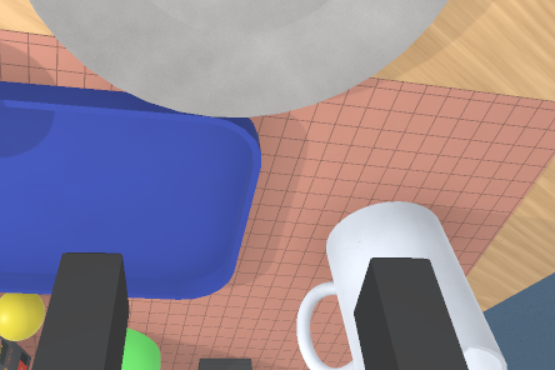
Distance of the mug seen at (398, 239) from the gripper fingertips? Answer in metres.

0.282 metres.

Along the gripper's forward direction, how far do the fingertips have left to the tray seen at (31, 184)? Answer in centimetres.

18.6 centimetres.

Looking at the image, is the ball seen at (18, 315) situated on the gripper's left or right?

Left.

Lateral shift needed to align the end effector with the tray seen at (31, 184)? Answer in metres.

0.133 metres left.

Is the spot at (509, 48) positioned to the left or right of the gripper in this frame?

Right.

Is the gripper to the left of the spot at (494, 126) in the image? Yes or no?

Yes.

